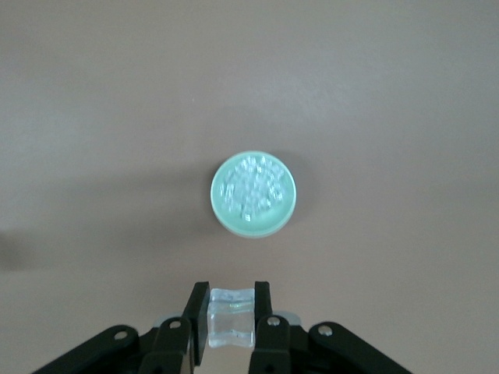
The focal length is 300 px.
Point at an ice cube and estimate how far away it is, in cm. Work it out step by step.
Pixel: (230, 318)
Edge pixels: (230, 290), (230, 345)
Size in pixels = 345 - 290 = 55 px
True size: about 2.6 cm
Depth = focal length * true size / size in pixels = 300 * 2.6 / 55 = 14.2 cm
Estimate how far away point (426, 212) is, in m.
0.521
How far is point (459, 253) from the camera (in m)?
0.534
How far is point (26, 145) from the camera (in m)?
0.516
